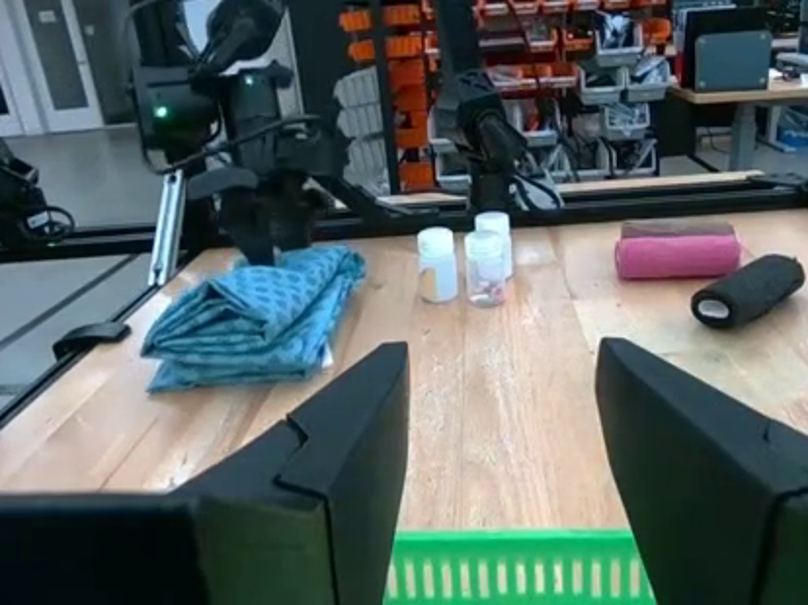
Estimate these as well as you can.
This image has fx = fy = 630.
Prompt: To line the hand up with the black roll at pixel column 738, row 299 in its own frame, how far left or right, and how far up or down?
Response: 209 mm to the right; 136 mm down.

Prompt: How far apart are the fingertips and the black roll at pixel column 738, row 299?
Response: Approximately 414 mm.

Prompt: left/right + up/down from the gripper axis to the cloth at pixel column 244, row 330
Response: 157 mm to the left; 157 mm down.

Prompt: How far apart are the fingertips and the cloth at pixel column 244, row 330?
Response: Approximately 390 mm.

